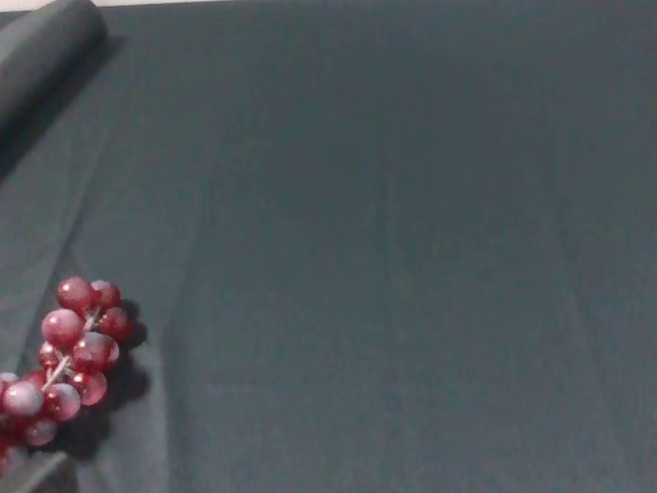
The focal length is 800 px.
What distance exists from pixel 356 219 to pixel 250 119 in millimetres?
131

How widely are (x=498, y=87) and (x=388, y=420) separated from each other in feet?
0.92

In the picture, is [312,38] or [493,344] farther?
[312,38]

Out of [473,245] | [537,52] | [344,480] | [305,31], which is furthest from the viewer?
[305,31]

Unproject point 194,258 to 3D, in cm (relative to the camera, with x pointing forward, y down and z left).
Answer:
(49.0, 0.7, 8.1)

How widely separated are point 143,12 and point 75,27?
80 millimetres

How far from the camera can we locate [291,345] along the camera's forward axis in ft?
1.43

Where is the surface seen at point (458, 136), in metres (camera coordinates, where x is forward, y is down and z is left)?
(0.540, -0.073, -0.087)

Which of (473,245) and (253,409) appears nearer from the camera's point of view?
(253,409)

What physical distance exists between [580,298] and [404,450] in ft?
0.43

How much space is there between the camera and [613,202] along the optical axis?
48.2 cm

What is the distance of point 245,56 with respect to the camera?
2.076 feet

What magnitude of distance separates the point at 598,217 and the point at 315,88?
0.755ft

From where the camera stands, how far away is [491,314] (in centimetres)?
43.5

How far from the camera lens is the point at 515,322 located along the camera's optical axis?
429mm

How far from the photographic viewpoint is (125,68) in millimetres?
640

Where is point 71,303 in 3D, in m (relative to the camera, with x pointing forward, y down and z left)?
(0.439, 0.031, 0.137)

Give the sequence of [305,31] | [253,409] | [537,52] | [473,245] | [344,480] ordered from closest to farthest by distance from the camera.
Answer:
[344,480] < [253,409] < [473,245] < [537,52] < [305,31]

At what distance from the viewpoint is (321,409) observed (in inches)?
16.00

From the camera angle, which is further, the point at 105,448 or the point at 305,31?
the point at 305,31

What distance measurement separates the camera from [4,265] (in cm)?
50.5

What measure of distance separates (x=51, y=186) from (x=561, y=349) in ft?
1.14

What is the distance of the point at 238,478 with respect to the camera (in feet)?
1.26
